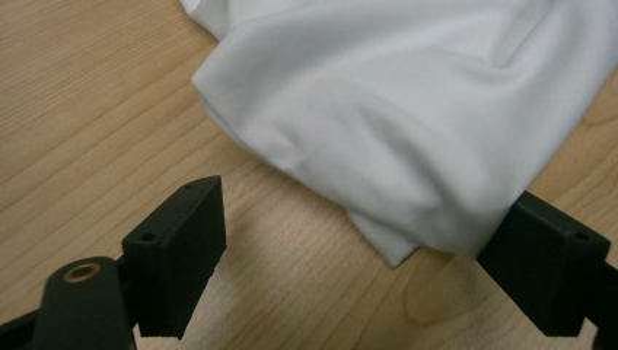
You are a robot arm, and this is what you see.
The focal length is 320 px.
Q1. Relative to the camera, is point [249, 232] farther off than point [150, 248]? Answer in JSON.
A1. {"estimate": true}

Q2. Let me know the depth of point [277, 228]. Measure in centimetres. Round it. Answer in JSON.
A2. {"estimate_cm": 11}

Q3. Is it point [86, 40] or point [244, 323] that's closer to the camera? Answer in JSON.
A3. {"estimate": "point [244, 323]"}

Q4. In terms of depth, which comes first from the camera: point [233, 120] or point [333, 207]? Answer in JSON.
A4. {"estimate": "point [233, 120]"}

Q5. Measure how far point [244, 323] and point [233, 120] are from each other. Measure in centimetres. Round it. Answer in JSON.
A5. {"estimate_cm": 6}

